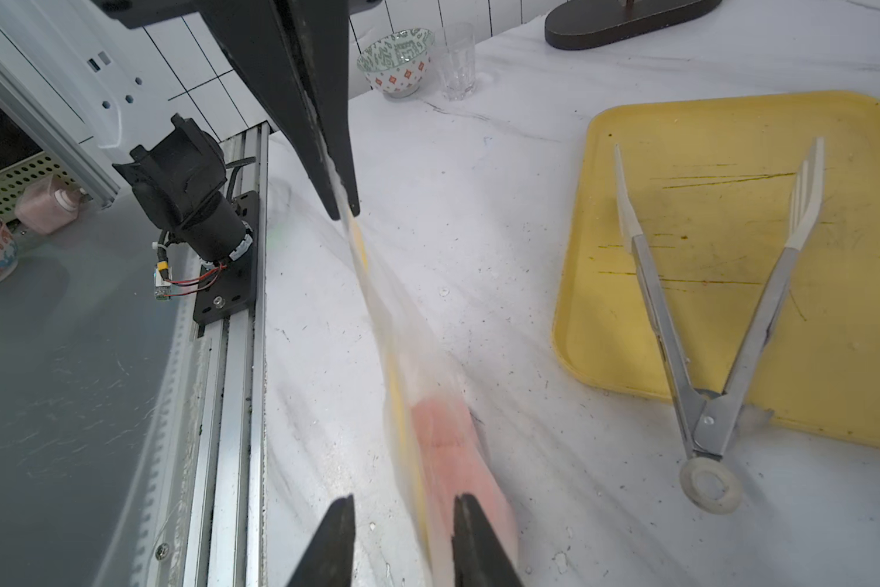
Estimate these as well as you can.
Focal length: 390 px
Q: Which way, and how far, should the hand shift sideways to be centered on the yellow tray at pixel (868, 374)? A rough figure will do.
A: Roughly 0.27 metres to the right for the yellow tray at pixel (868, 374).
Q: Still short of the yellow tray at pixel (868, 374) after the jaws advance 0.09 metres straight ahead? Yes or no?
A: yes
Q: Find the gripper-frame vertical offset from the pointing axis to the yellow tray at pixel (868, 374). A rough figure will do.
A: The up/down offset of the yellow tray at pixel (868, 374) from the tool axis, in the gripper's own frame, is 0.05 metres down.
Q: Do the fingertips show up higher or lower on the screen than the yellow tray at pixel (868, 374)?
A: In the frame, the fingertips appear lower than the yellow tray at pixel (868, 374).
